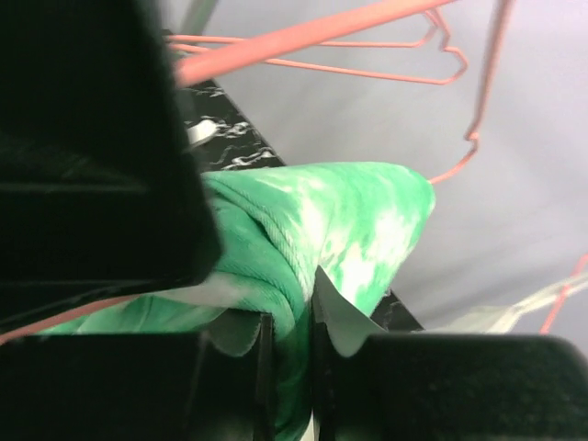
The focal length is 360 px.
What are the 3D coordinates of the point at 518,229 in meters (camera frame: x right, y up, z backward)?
(0.349, -0.008, -0.563)

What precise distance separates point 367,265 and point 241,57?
147 millimetres

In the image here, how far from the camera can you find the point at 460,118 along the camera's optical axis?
0.536 metres

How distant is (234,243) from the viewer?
10.5 cm

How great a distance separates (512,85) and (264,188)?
1.639 ft

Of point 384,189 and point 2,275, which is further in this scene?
point 384,189

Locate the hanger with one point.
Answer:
[303,35]

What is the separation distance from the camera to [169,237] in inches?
2.53

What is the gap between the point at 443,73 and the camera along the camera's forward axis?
52.0 cm

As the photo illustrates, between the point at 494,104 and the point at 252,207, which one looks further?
the point at 494,104

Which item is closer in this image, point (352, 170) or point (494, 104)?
point (352, 170)

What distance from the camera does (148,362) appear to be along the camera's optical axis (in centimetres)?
3.3

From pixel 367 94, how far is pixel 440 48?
13.2 centimetres

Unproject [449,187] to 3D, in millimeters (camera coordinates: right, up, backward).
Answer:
(252, 61, -594)

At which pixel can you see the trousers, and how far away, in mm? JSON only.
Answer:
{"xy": [344, 220], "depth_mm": 171}

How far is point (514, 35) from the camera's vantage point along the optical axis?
1.489 feet

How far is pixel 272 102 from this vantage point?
2.348ft

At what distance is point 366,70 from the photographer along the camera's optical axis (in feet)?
1.903

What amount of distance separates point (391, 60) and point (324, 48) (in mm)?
120
